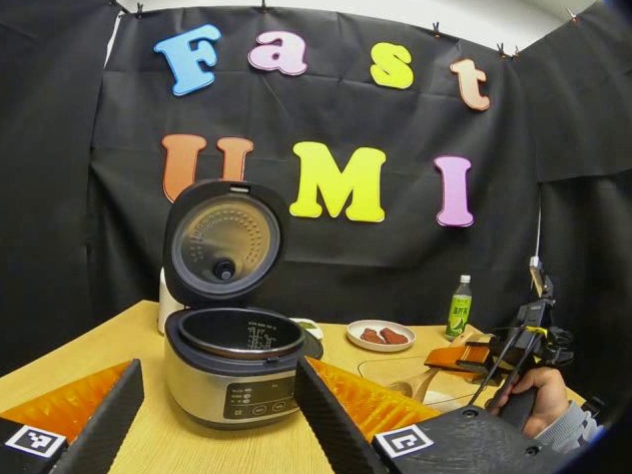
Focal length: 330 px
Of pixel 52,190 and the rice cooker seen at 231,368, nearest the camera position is the rice cooker seen at 231,368.
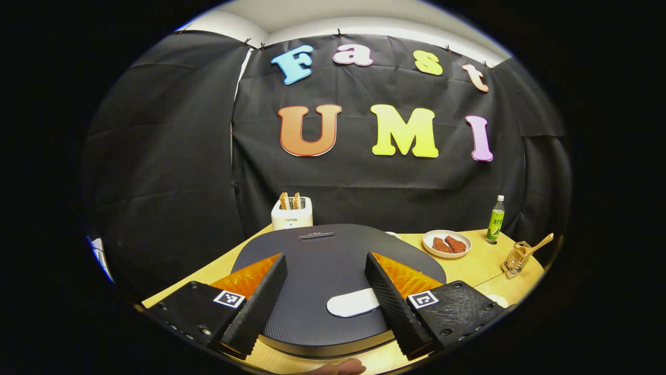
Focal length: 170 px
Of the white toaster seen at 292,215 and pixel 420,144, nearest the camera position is the white toaster seen at 292,215.
